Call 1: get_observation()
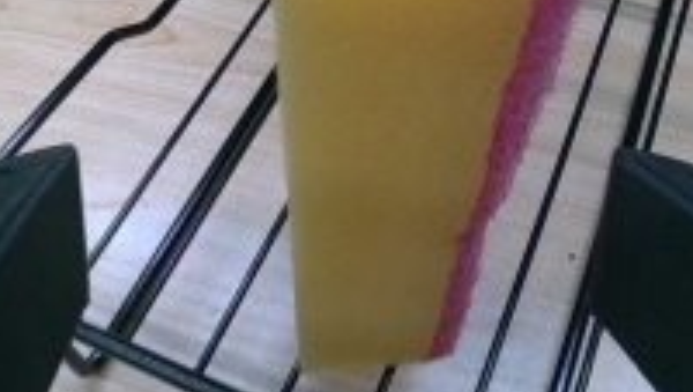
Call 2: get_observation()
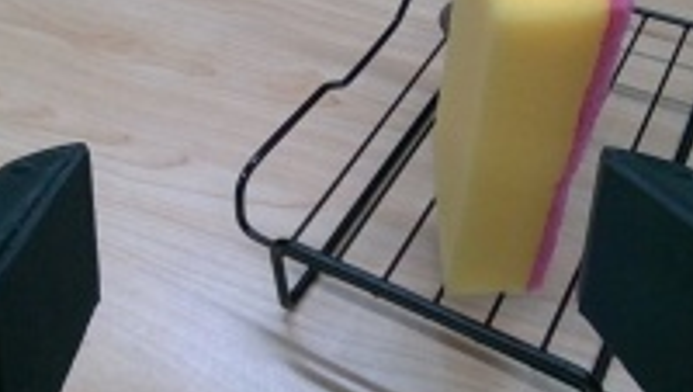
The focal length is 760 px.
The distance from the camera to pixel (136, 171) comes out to 33.3 centimeters.
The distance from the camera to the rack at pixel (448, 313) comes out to 22.8 centimeters.
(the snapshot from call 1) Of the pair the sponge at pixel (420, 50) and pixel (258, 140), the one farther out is pixel (258, 140).
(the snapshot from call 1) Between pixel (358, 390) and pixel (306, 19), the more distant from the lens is pixel (358, 390).
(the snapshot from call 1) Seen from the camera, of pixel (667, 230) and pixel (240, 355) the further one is pixel (240, 355).
